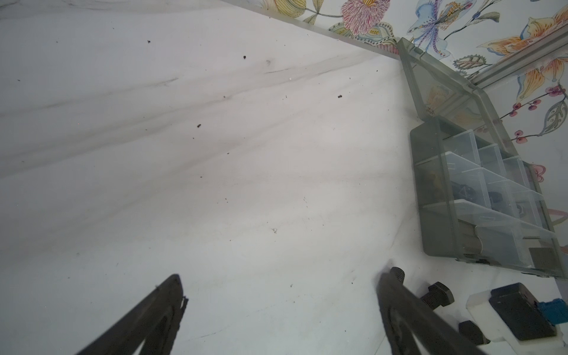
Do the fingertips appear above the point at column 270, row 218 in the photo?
No.
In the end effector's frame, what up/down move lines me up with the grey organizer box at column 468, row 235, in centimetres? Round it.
In the end effector's frame, the vertical correction needed to align with the grey organizer box at column 468, row 235 is 15 cm down.
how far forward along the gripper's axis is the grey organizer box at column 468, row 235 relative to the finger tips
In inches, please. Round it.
Approx. 7 in.
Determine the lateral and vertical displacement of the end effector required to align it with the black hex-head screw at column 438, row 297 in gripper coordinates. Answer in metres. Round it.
The alignment correction needed for the black hex-head screw at column 438, row 297 in the end effector's frame is 0.19 m right and 0.15 m down.
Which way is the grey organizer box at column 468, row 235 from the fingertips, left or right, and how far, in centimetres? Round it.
31 cm right to line up with the grey organizer box at column 468, row 235.
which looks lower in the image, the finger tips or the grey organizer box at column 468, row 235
The finger tips are lower in the image.
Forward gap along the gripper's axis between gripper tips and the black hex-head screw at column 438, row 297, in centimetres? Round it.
About 9 cm.
